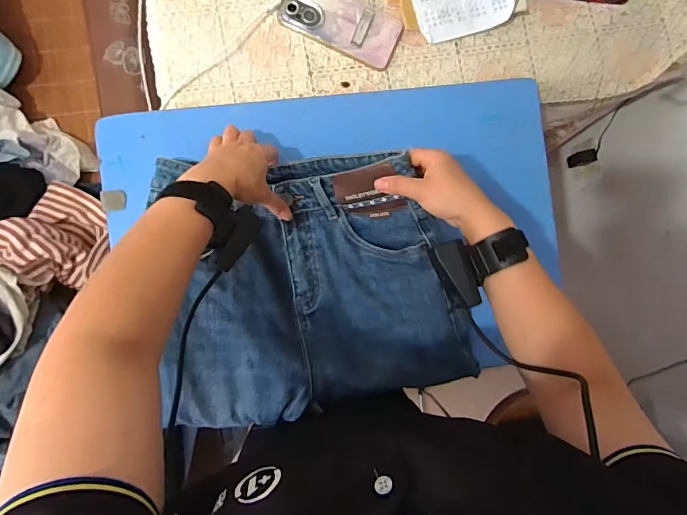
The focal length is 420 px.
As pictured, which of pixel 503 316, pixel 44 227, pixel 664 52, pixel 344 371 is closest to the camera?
pixel 503 316

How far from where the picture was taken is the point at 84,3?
0.89 meters

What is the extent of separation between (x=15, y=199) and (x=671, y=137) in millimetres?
1186

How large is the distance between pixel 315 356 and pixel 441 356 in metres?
0.17

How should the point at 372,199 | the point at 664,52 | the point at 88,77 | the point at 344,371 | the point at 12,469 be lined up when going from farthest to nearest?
the point at 88,77 > the point at 664,52 > the point at 344,371 > the point at 372,199 > the point at 12,469

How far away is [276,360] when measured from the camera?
54.3 cm

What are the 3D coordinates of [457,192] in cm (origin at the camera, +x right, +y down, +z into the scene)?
(11.7, -6.7, 42.3)

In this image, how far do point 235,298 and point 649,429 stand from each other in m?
0.44

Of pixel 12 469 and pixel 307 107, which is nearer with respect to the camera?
pixel 12 469

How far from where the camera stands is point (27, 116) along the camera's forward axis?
0.87 meters

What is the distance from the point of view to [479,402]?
1298 mm

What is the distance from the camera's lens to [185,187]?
1.268 feet

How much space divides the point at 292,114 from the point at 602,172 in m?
0.74

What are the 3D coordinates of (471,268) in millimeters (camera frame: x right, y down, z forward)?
(128, 11, 411)

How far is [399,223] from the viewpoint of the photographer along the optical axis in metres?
0.49

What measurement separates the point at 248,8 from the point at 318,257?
361 mm

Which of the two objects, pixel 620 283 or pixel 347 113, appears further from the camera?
pixel 620 283

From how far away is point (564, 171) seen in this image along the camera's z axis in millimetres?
1061

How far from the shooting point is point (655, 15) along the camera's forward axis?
2.014 ft

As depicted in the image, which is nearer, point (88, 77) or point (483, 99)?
point (483, 99)

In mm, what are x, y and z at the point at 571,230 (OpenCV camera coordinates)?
(607, -73, 1080)

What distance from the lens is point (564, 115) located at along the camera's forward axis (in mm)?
739

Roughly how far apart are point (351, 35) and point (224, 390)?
1.670ft
